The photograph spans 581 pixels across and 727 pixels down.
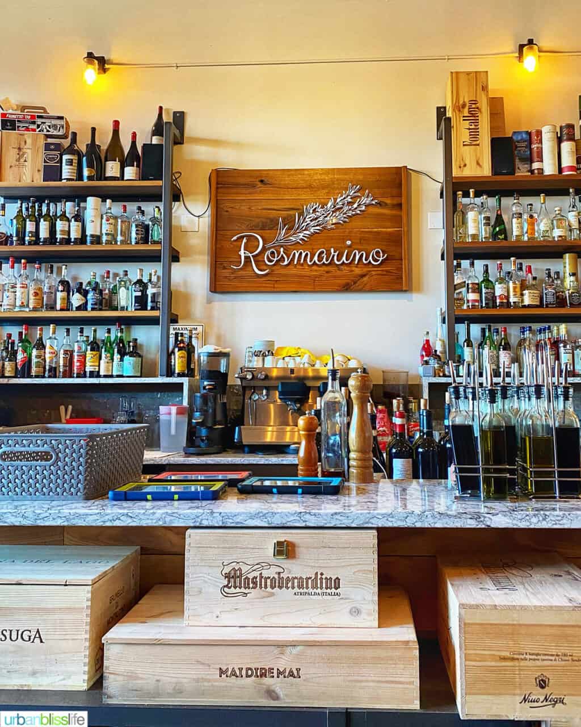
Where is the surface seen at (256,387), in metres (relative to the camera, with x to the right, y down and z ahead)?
(-0.20, 0.14, 3.27)

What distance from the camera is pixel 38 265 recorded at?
368 cm

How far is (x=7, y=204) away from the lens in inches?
152

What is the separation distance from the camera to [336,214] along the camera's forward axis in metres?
3.71

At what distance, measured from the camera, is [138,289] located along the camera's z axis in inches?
143

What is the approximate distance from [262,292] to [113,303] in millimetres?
957

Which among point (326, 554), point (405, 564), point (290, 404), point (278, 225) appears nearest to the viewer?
point (326, 554)

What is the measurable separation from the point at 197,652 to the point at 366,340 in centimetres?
276

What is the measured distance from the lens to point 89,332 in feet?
12.3

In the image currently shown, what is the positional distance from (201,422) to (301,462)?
1.70 metres

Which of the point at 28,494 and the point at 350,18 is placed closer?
the point at 28,494

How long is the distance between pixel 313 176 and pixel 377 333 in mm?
1116

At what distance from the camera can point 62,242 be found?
11.9 ft

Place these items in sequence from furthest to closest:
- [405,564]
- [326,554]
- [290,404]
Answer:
[290,404] → [405,564] → [326,554]

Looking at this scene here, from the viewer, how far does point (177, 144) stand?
3887 mm

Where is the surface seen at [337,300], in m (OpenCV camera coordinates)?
(0.30, -0.41, 3.74)

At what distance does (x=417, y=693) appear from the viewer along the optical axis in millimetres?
1080

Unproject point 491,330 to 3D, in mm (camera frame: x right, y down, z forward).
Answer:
(1253, -207, 3586)

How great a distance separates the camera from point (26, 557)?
4.23ft

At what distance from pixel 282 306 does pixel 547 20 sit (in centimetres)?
259

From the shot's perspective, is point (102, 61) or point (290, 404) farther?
point (102, 61)

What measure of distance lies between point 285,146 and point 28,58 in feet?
6.34

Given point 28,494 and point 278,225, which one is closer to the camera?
point 28,494
